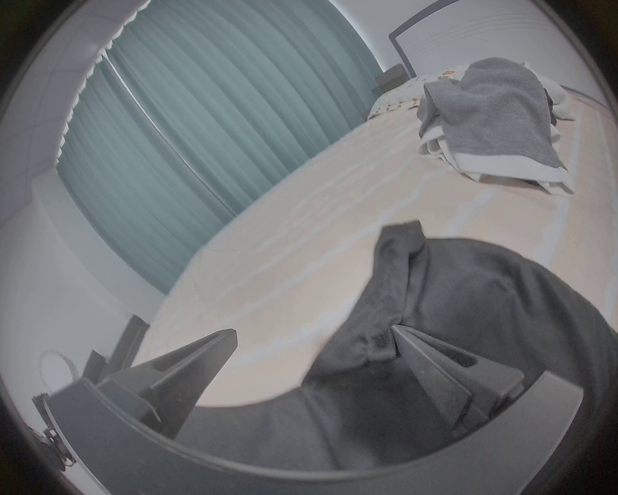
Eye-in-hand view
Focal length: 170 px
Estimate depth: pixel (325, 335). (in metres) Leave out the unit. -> 0.134
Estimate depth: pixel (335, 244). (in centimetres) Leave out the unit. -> 21.2
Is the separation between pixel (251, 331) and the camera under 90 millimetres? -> No
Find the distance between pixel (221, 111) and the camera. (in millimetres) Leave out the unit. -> 927
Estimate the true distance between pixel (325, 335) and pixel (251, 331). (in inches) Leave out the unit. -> 4.2
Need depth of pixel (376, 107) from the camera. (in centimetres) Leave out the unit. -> 74.2
